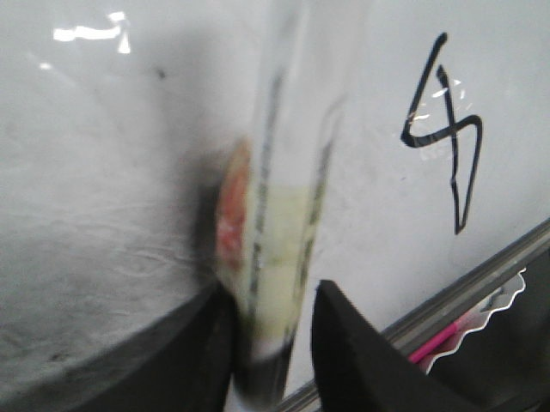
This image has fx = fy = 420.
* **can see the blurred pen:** True
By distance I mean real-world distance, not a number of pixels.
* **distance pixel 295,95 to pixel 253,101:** 0.9 cm
